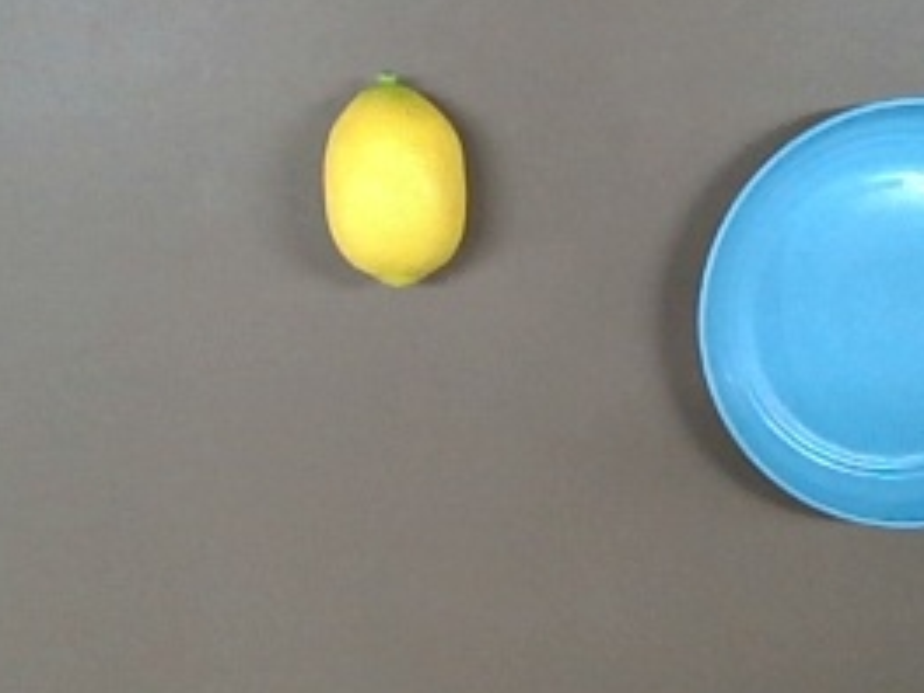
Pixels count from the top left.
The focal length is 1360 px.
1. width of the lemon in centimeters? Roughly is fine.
6
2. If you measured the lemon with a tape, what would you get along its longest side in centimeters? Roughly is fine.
9
